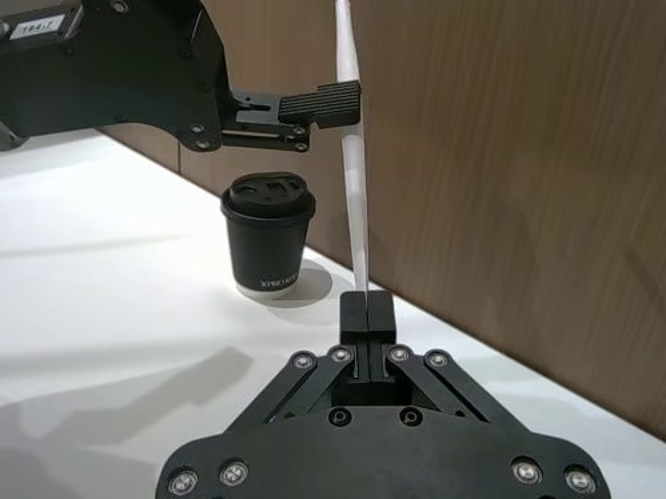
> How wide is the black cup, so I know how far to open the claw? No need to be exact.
7 cm
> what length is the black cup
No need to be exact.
11 cm
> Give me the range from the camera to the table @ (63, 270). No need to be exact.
52 cm
